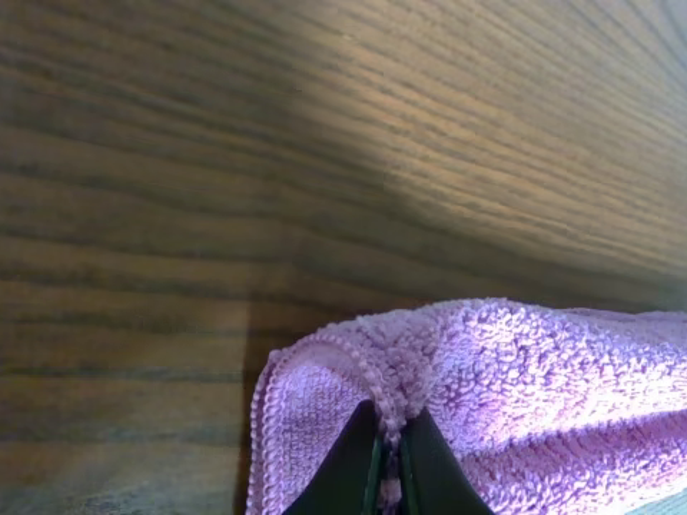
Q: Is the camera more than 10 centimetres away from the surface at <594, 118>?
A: Yes.
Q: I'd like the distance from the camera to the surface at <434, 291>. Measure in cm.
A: 16.4 centimetres.
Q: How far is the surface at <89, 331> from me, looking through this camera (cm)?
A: 11.1 centimetres.
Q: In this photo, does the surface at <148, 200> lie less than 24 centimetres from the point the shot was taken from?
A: Yes.
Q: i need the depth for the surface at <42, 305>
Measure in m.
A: 0.106 metres.
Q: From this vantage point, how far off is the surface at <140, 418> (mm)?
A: 116 millimetres.
